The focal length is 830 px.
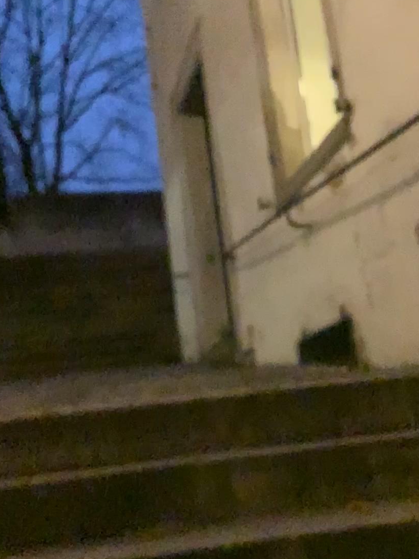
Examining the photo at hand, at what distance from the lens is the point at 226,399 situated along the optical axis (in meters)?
2.48

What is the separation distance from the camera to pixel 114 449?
87.7 inches

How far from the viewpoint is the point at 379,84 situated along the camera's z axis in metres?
3.32

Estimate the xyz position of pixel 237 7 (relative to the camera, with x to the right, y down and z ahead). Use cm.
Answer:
(17, -162, 514)

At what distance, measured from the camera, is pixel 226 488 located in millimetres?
2031

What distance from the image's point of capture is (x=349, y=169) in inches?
145

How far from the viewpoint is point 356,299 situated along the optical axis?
3658mm

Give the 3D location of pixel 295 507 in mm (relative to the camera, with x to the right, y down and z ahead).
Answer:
(206, 547, 1949)

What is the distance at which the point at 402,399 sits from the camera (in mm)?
2434

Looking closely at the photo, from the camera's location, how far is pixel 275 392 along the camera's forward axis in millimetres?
2481

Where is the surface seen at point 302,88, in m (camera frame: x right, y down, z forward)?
(0.55, -1.11, 4.93)

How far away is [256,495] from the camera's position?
2.00 m
